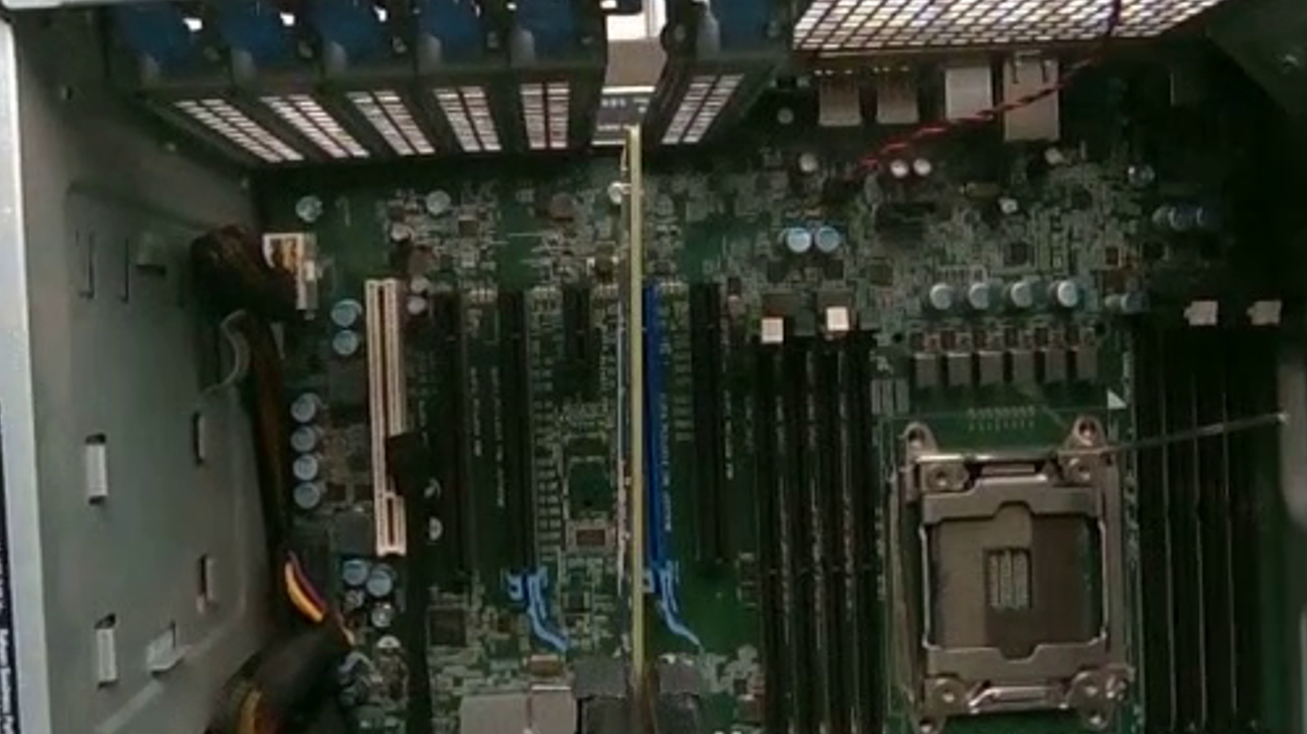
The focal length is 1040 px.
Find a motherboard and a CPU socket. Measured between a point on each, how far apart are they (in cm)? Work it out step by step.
Motherboard: at (959, 499), depth: about 32.7 cm
CPU socket: at (1007, 538), depth: about 33.0 cm
Offset across the image: about 2.1 cm
Depth offset = 33.0 - 32.7 = 0.3 cm
Distance = sqrt(offset across the image^2 + depth offset^2) = sqrt(2.1^2 + 0.3^2) = 2.1 cm
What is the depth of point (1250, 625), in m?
0.331
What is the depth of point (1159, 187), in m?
0.333
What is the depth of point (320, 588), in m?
0.303
